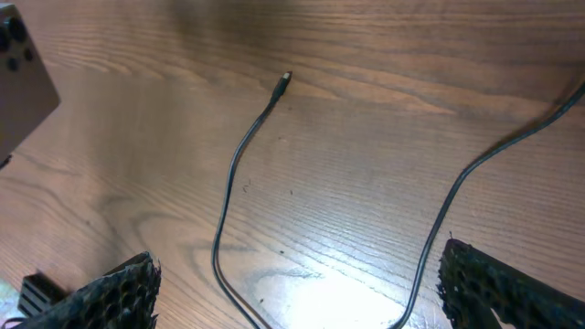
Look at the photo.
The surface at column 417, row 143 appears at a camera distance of 267 millimeters.
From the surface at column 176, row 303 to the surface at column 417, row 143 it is 351 millimeters.
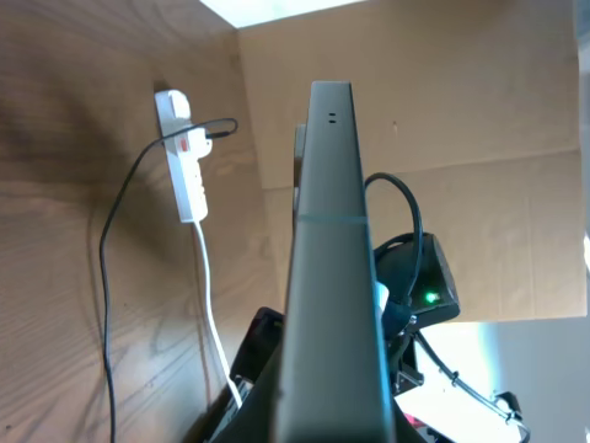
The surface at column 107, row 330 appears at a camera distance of 473 millimeters.
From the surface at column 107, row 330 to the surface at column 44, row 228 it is 139 millimeters.
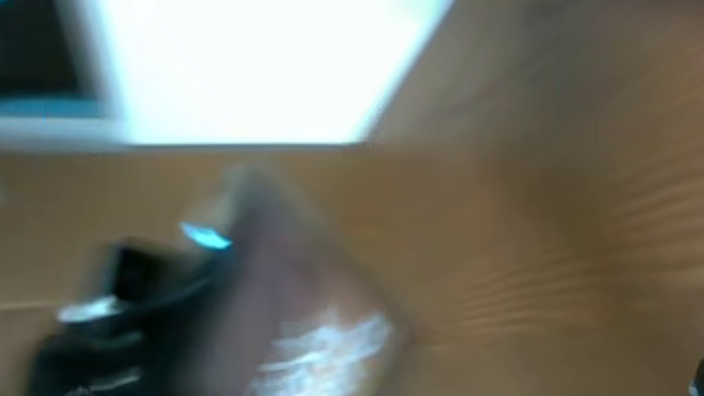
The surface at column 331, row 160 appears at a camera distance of 945 millimeters.
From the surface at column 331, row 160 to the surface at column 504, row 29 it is 479 millimeters.
